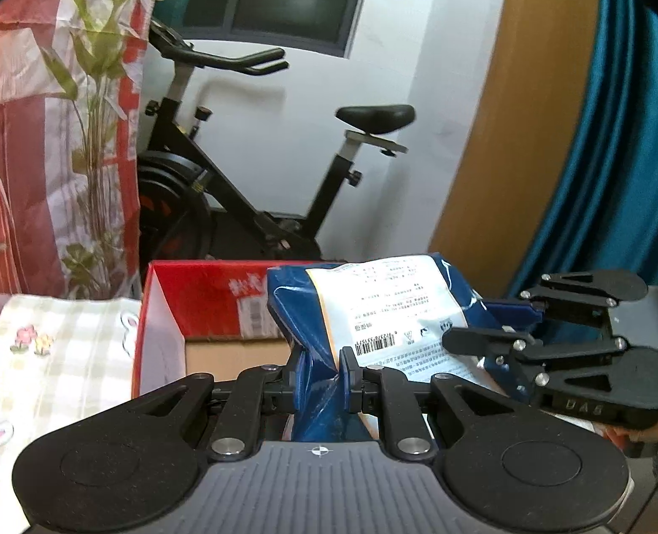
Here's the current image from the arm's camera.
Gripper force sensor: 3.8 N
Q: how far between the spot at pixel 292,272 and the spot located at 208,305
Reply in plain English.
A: A straight line from the spot at pixel 292,272 to the spot located at 208,305 would be 223 millimetres long.
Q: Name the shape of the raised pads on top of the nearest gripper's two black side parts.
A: Round, like flat discs
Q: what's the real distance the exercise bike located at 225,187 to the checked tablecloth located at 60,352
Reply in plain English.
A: The straight-line distance between the exercise bike located at 225,187 and the checked tablecloth located at 60,352 is 772 millimetres.
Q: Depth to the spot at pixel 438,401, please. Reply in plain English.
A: The scene depth at the spot at pixel 438,401 is 81 millimetres.
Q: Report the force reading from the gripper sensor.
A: 3.8 N
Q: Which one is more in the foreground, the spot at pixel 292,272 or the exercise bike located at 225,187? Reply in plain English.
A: Comparing the spot at pixel 292,272 and the exercise bike located at 225,187, the smaller distance from the camera belongs to the spot at pixel 292,272.
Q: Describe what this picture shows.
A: A black gripper is at a blue packet by an open red box, with another robot gripper on the right and an exercise bike and curtains in the background.
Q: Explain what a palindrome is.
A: A palindrome is a word or phrase that reads the same forwards and backwards.
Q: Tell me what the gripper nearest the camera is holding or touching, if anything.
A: It appears to be holding or touching a blue plastic packet with a white label.
